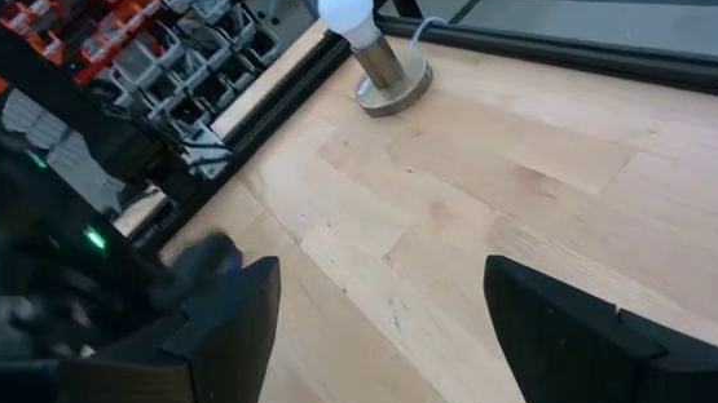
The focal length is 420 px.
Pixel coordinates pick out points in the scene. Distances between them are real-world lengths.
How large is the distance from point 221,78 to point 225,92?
7.7cm

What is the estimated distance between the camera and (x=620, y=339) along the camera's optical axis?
64 mm

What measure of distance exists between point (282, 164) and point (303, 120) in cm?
8.0

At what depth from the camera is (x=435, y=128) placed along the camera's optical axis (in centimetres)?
45.5

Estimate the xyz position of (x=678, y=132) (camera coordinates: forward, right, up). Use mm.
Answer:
(321, 239, 52)

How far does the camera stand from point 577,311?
7.3 centimetres

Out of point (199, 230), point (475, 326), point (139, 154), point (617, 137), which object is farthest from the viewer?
point (199, 230)

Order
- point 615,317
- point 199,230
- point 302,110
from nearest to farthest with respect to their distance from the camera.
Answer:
point 615,317, point 199,230, point 302,110

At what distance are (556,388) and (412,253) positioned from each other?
301mm

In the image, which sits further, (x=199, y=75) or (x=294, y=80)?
(x=199, y=75)

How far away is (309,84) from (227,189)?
0.199m

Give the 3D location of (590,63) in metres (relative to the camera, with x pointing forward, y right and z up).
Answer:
(0.388, 0.211, 0.126)

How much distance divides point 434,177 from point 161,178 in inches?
14.78

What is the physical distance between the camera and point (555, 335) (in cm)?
7.7

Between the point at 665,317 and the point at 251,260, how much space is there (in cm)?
38.1

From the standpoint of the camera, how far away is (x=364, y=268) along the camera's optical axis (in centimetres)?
39.5

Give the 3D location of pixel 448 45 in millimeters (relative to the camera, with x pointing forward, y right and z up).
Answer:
(525, 111, 195)

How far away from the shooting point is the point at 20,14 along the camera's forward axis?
163.6 cm

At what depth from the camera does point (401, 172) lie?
442 millimetres

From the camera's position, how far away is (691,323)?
0.825ft

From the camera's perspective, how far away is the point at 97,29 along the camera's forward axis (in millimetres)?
1807

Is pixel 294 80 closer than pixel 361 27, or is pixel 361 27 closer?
pixel 361 27
